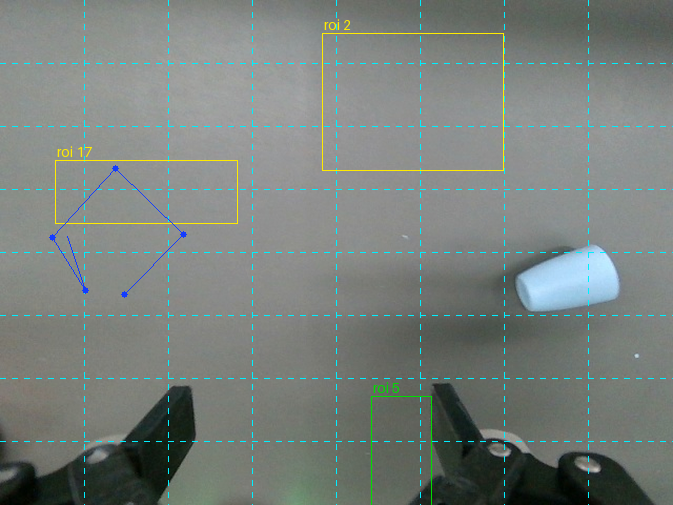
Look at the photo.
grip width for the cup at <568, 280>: 7.1 cm
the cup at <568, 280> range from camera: 51.8 cm
